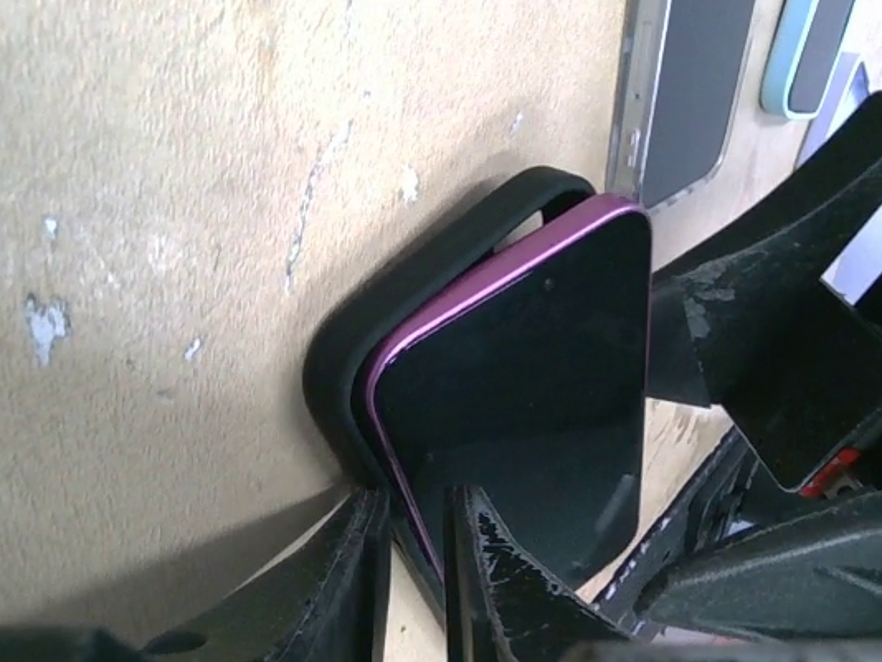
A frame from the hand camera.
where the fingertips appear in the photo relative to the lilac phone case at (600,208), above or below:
below
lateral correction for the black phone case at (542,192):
right
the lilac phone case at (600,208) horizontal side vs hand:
right
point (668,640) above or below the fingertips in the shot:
below
